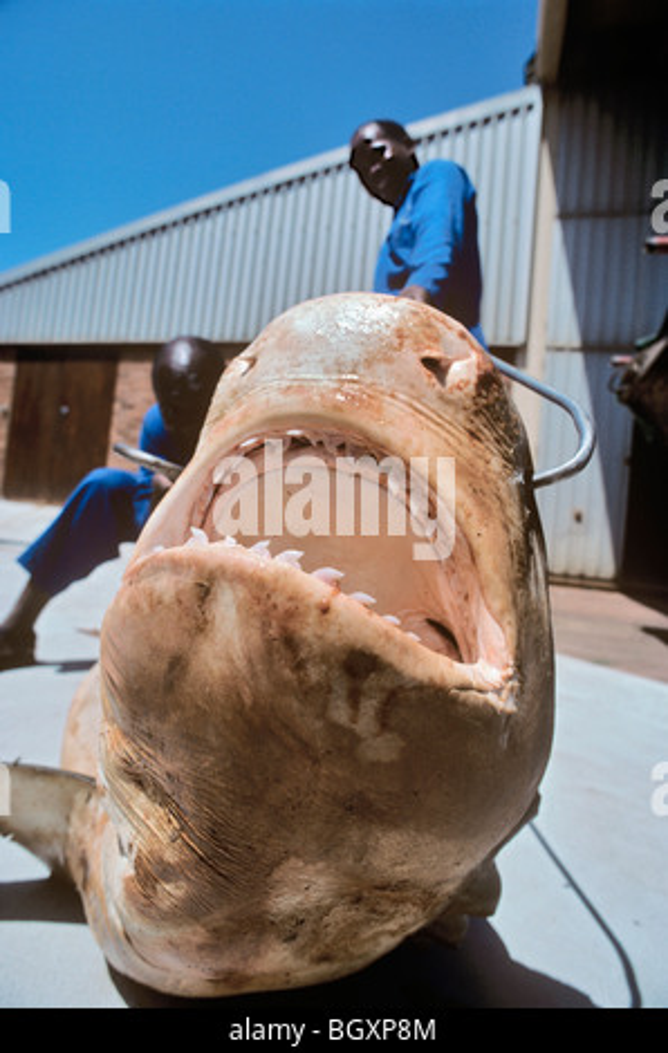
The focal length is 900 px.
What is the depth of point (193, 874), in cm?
127.3
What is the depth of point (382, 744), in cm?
110.1
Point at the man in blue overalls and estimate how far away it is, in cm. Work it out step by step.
Location: (422, 222)
Edge pixels: (377, 122), (483, 343)
Apparent size = √((483 - 377)² + (343 - 122)²) = 245 px
Real size ≈ 75.0 cm
Depth = focal length × real size / apparent size = 900 × 75.0 / 245 = 275.5 cm
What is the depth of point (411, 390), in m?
1.32
